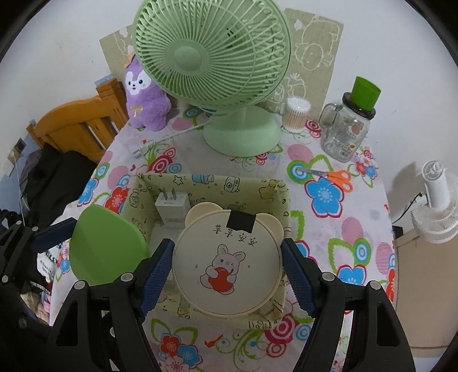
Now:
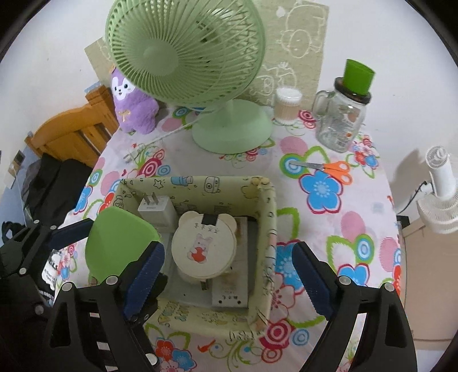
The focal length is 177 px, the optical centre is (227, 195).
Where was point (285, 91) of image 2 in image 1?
[295, 101]
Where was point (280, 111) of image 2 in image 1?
[289, 120]
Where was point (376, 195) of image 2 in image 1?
[374, 203]
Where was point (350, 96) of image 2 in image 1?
[356, 111]
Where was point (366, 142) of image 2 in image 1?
[367, 153]
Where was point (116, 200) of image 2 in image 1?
[133, 193]
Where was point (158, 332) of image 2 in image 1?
[165, 327]
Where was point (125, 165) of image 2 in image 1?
[134, 160]
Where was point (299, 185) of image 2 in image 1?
[304, 190]
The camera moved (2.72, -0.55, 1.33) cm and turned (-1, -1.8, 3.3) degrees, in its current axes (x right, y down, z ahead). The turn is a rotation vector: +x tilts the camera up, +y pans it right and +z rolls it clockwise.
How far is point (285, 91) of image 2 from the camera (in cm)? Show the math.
Same point in image 1: (295, 101)
Lens distortion: too large to triangulate
Depth: about 30.2 cm
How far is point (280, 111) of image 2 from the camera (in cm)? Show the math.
Same point in image 1: (289, 120)
Lens distortion: too large to triangulate
Depth: about 33.2 cm
